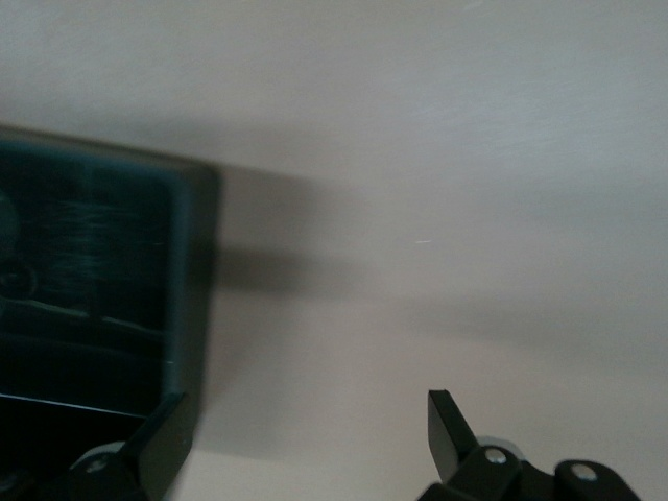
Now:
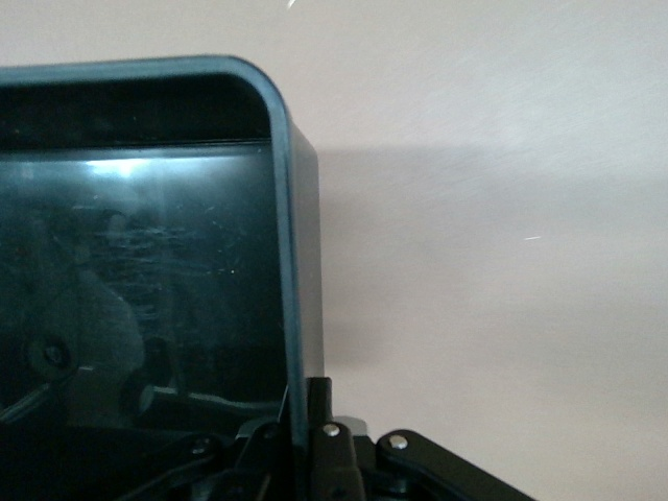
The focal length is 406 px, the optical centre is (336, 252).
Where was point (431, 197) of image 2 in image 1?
[345, 188]
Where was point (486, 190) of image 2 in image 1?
[392, 191]
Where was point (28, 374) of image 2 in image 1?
out of view
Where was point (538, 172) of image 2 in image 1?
[436, 184]
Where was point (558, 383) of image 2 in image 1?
[424, 356]
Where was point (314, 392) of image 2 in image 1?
on the gripper
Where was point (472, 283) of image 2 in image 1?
[368, 265]
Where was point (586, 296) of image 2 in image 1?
[457, 291]
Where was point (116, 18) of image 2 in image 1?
out of view
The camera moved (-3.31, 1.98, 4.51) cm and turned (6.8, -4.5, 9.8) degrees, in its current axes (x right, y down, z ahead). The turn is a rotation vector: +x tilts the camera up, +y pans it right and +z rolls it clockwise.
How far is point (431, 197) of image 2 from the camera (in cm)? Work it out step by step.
Same point in image 1: (345, 188)
Lens distortion: small
With the camera's turn undone = (345, 188) rotated by (-6.8, 4.5, -9.8) degrees = (370, 233)
Disparity in x = 370 - 431 = -61 px
Pixels from centre = 370 - 336 = 34 px
Depth = (focal length × move right - pixels from centre × move ahead) / disparity = (406 × (-3.31) - 34 × 4.51) / (-61) = (-1343.86 - 153.34) / (-61) = -1497.2 / (-61) = 24.5 cm
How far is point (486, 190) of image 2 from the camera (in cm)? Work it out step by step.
Same point in image 1: (392, 191)
Lens distortion: small
With the camera's turn undone = (392, 191) rotated by (-6.8, 4.5, -9.8) degrees = (417, 228)
Disparity in x = 417 - 486 = -69 px
Pixels from centre = 417 - 336 = 81 px
Depth = (focal length × move right - pixels from centre × move ahead) / disparity = (406 × (-3.31) - 81 × 4.51) / (-69) = (-1343.86 - 365.31) / (-69) = -1709.17 / (-69) = 24.8 cm
